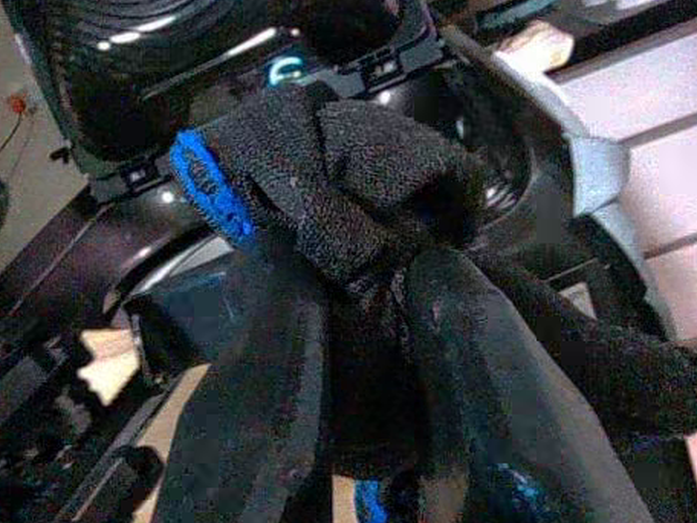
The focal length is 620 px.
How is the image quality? Grainy and somewhat blurry.
From this vantage point, how far off is the surface at (346, 393)? Round it. Reply in plain English. Around 9 centimetres.
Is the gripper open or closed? Mostly closed, pinching the fabric.
From the camera, how far is the surface at (544, 35)? Round it. Reply in plain English. Depth: 93 centimetres.
Determine whether the bunched knit near (332, 156) is positioned at a distance of less than 5 centimetres from the camera. Write 1 for yes and 0 for no. 0
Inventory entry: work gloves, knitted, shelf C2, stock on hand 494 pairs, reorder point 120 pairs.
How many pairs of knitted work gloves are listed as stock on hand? The entry lists 494 pairs on hand.
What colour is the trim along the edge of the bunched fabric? The trim is bright blue.
Give me the range from the camera to the surface at (506, 68). Round it. Reply in plain English. Approximately 56 centimetres.
